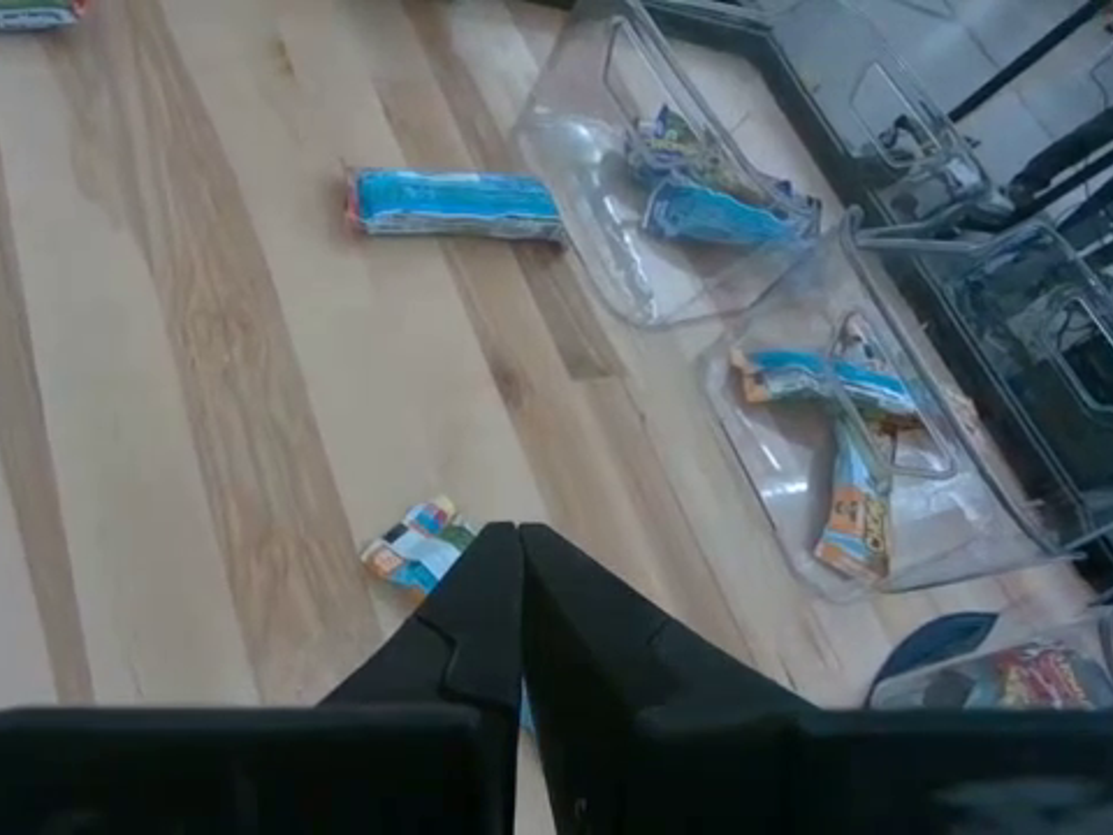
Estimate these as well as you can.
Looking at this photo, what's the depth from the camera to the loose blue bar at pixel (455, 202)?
35.4 cm
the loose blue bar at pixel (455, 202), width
3.2 cm
